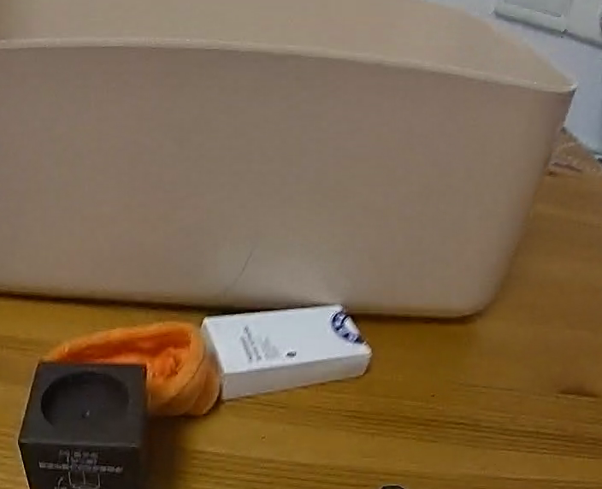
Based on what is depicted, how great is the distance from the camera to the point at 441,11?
37.2cm

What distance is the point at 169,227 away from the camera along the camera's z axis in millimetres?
236

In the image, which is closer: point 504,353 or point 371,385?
point 371,385

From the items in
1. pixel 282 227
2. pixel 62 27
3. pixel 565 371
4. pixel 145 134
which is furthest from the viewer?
pixel 62 27

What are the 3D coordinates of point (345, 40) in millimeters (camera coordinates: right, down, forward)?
(32, -129, 391)

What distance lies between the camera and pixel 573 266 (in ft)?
1.175

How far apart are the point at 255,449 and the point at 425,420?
0.068 metres

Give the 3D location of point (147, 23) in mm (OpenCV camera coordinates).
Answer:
(-90, -140, 374)

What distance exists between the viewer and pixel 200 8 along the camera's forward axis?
1.228 feet

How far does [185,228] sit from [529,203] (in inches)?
5.54

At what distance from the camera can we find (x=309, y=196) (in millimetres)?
233

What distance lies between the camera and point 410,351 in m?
0.266

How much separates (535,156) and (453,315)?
81mm

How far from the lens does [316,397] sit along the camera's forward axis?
0.234 meters

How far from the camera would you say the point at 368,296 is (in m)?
0.265

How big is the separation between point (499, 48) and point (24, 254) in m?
0.257

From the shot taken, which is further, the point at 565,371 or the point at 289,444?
the point at 565,371

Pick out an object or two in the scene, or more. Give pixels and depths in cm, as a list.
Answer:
- beige bin (212,154): 21.8 cm
